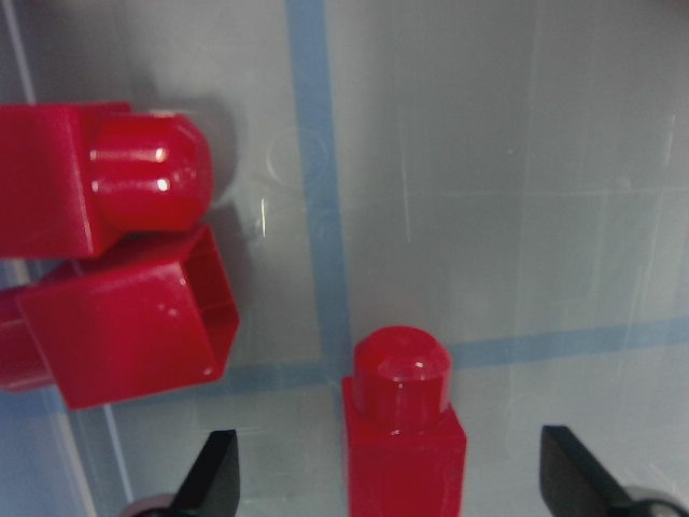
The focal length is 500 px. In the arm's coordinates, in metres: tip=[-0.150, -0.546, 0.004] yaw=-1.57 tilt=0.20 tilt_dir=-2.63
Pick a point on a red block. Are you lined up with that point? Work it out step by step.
Red block: at (405, 425)
Where the gripper would land: (386, 439)
Offset right in the image ≈ 0.001 m
Offset up in the image ≈ 0.022 m
Image right, in the arm's axes = (cos(yaw), sin(yaw)) = (cos(-1.57), sin(-1.57)) = (0.001, -1.000)
Image up, in the arm's axes = (-sin(yaw), cos(yaw)) = (1.000, 0.001)
Move = offset right × image right + offset up × image up = 0.001 × (0.001, -1.000) + 0.022 × (1.000, 0.001) = (0.022, -0.001) m
New position = tip + move = (-0.150, -0.546) + (0.022, -0.001) = (-0.128, -0.547) m
Length of the move = √(0.022² + (-0.001)²) = 0.022 m
Lined up (within 0.02 m)? 0.022 ≥ 0.02, so no
